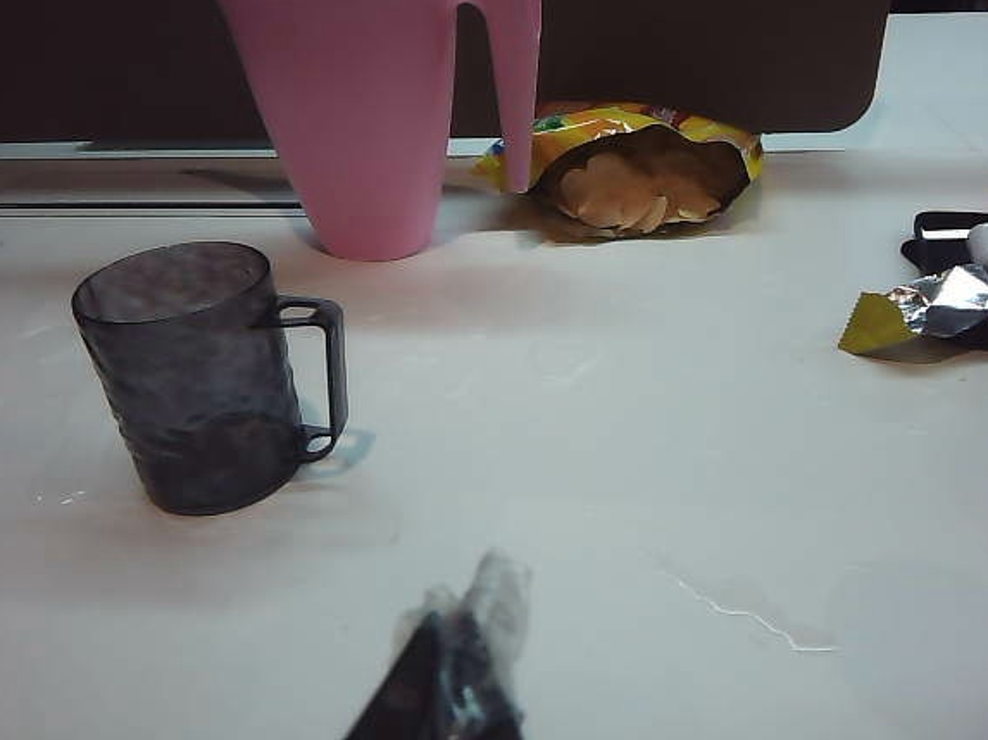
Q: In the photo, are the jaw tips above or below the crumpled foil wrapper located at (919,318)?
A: below
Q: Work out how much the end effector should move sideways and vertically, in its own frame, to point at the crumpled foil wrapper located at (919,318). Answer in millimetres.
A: 214 to the right and 135 down
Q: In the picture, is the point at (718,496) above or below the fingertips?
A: above
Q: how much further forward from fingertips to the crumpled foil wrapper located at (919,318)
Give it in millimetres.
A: 302
